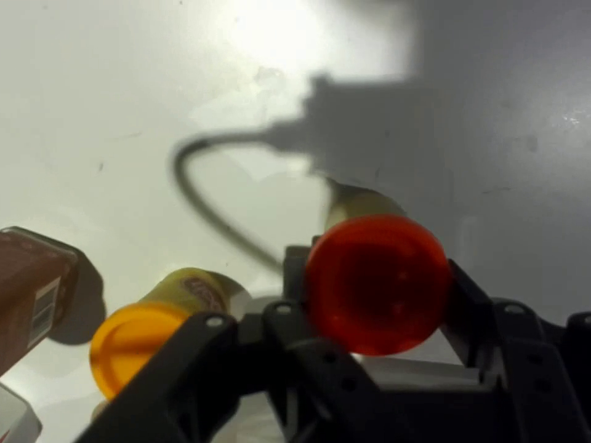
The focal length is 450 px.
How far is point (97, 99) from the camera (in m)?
0.202
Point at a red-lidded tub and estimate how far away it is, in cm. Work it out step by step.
Pixel: (377, 283)
Edge pixels: (309, 256), (447, 296)
Span in pixels = √((447 - 309)² + (296 - 256)²) = 144 px
True span ≈ 4.8 cm
Depth = focal length · true span / span in pixels = 450 · 4.8 / 144 = 15.0 cm
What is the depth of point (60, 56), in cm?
19.8
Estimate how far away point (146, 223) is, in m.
0.218
